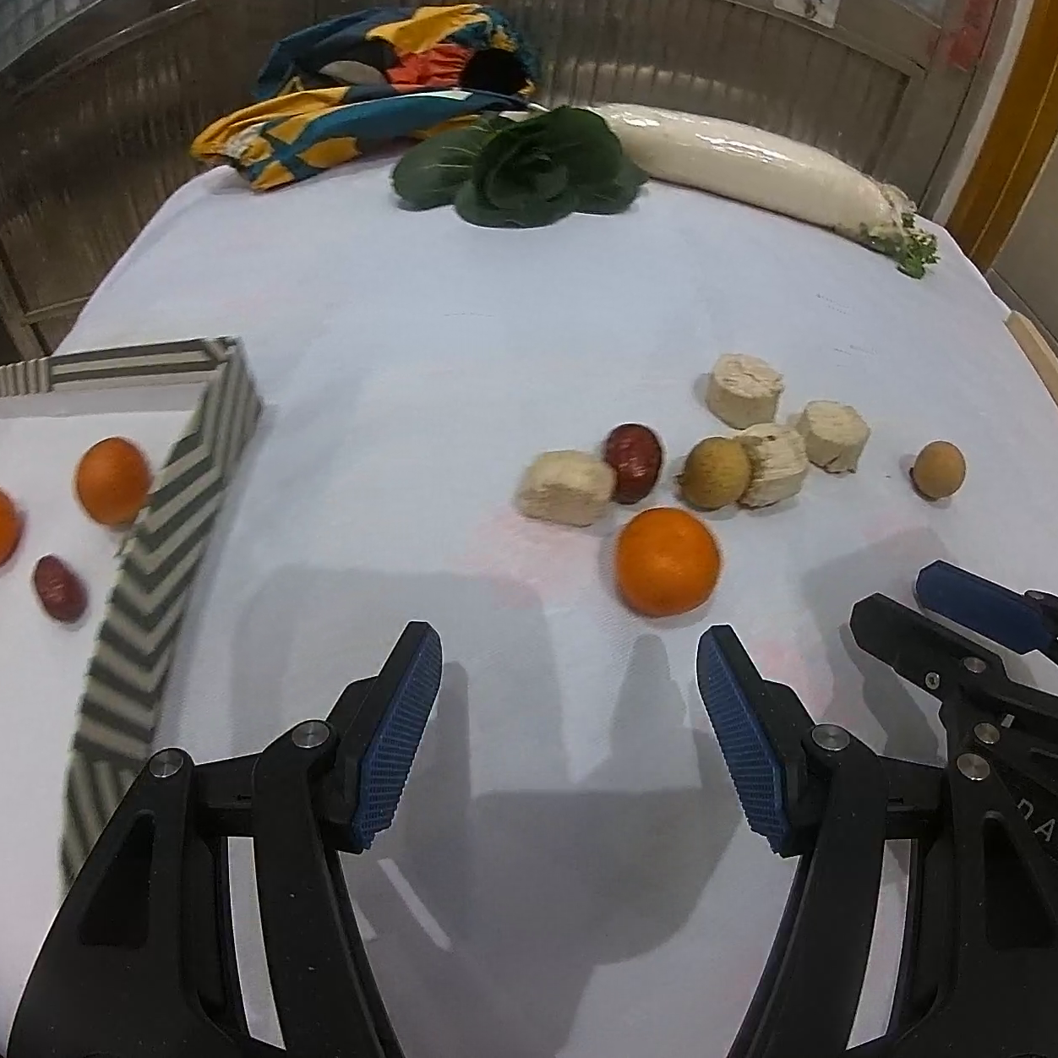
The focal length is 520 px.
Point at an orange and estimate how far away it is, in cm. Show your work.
Location: (665, 561)
Edge pixels: (667, 506), (667, 617)
Size in the image = 617 - 506 = 111 px
Physical size ~ 3.2 cm
Distance from the camera = focal length * physical size / size in the image = 520 * 3.2 / 111 = 15.0 cm
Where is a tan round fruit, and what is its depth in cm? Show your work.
Location: (715, 470)
Edge pixels: (685, 459), (746, 489)
Size in the image = sqrt((746 - 685)**2 + (489 - 459)**2) = 68 px
Physical size ~ 2.3 cm
Distance from the camera = focal length * physical size / size in the image = 520 * 2.3 / 68 = 17.6 cm
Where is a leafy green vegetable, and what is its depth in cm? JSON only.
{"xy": [527, 166], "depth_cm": 28.8}
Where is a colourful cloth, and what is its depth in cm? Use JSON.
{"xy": [378, 95], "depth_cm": 30.8}
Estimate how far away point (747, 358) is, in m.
0.205
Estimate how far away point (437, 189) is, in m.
0.285
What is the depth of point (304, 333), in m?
0.211
